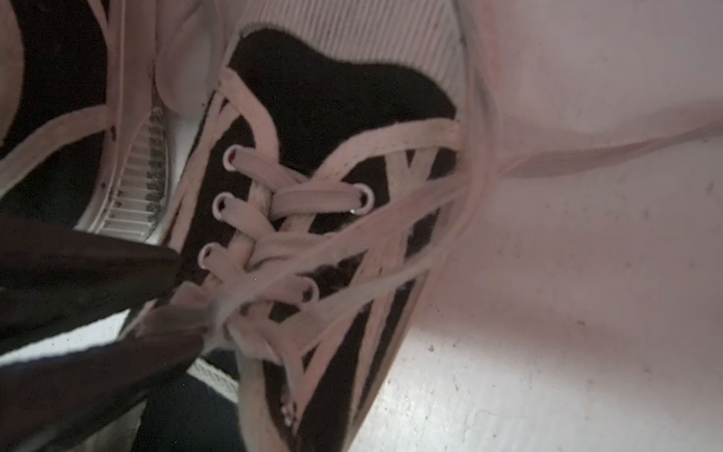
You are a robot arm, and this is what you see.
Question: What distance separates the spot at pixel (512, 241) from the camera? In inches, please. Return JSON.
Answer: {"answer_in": 6.0}

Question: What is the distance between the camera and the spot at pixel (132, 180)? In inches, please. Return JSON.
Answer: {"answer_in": 6.1}

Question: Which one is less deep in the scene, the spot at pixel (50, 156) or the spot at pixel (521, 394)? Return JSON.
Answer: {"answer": "spot at pixel (50, 156)"}

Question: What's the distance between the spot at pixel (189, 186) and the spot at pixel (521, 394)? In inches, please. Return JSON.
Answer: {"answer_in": 5.7}

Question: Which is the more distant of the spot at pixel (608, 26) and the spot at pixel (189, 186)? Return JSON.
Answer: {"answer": "spot at pixel (608, 26)"}

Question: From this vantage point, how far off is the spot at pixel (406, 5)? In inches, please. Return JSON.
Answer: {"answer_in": 5.0}

